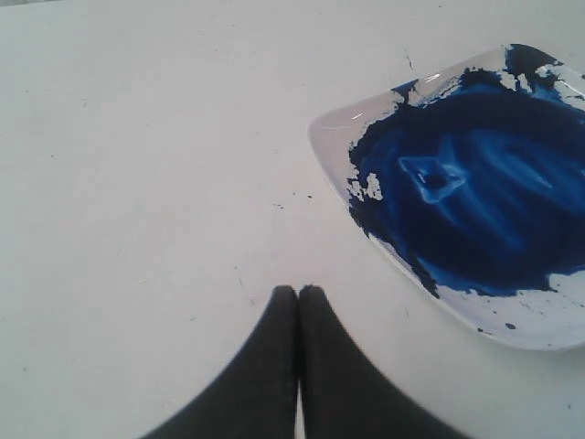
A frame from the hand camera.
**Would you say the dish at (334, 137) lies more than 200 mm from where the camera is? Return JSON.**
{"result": true}

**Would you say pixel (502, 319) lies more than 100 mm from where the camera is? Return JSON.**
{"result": true}

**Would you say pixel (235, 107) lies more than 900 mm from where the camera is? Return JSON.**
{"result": false}

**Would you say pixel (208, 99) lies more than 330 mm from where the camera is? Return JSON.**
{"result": true}

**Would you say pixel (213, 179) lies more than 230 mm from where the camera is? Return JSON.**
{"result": true}

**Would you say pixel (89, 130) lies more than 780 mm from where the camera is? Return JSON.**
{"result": false}

